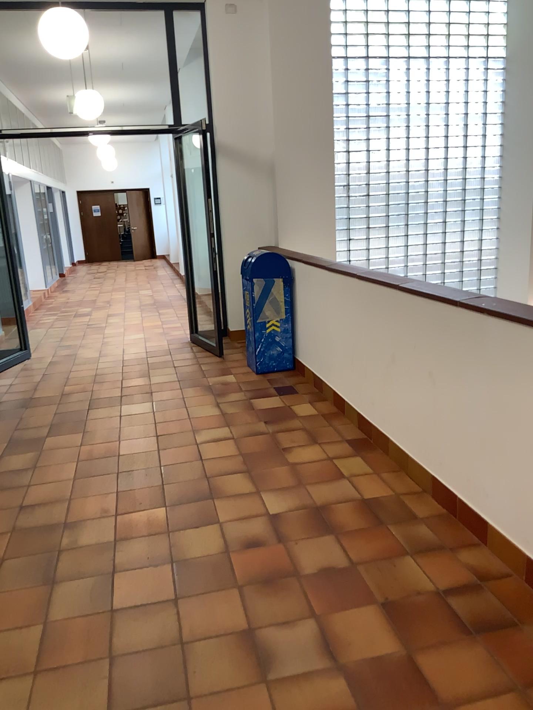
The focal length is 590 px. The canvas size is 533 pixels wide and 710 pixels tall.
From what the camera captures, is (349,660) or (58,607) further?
(58,607)

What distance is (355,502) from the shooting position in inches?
117

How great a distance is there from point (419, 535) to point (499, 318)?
103 centimetres

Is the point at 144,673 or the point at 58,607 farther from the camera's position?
the point at 58,607

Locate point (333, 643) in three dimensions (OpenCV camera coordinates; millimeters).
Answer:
(234, 1022, 2031)

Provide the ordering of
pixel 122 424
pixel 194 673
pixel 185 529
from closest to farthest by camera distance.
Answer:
pixel 194 673
pixel 185 529
pixel 122 424

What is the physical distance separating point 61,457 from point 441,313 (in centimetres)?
245

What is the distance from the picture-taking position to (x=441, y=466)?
2914 millimetres

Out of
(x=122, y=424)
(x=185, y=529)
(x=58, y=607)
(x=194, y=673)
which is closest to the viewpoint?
(x=194, y=673)

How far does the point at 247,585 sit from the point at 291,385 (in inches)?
102

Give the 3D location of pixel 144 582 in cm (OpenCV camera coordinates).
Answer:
(-50, 97, 242)

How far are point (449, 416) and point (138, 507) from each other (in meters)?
1.62

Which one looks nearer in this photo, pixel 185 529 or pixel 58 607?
pixel 58 607

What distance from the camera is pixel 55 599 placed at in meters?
2.35

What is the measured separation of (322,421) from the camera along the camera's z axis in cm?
407

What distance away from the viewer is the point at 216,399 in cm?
458

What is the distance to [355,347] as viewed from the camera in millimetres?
3949

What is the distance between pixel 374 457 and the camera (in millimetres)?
3473

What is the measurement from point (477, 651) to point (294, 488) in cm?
133

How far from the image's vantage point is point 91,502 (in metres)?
3.11

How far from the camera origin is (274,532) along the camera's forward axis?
273cm

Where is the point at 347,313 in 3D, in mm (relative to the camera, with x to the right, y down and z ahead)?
(561, -232, 4047)

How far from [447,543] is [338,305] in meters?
2.01
